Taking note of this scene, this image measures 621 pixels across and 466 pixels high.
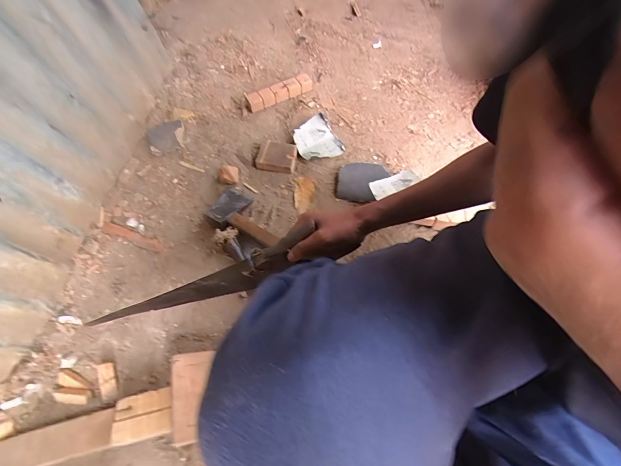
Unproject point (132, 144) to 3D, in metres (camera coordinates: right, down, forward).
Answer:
(-0.441, -0.218, 0.768)

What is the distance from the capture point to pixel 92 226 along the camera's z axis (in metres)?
0.71

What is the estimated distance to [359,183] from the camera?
743 mm

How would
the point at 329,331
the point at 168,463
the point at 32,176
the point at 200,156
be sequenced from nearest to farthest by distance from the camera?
the point at 329,331, the point at 168,463, the point at 32,176, the point at 200,156

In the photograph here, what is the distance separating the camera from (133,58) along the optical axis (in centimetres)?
84.6

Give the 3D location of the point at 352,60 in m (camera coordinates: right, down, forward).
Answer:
(0.124, -0.513, 0.925)

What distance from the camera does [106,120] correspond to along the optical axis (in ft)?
2.31

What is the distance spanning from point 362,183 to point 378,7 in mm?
703

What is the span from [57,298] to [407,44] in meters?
1.13

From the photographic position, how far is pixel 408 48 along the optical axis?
3.077ft

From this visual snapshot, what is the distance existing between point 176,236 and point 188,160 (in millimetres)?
209

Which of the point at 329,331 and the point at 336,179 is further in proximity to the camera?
the point at 336,179

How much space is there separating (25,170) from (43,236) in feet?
0.42

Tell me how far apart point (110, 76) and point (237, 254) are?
50.1cm

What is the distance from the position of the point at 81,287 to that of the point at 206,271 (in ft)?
0.85

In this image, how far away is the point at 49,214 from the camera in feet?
2.04

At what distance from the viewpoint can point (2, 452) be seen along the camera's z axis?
0.51 metres

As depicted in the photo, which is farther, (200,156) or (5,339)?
(200,156)

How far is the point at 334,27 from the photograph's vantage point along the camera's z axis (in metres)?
0.99

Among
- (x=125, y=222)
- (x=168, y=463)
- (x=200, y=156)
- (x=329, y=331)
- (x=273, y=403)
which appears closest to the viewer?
(x=273, y=403)

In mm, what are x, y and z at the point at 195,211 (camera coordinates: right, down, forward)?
(-277, -51, 744)

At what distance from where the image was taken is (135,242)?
69.5 cm

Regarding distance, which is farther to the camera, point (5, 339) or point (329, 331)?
point (5, 339)
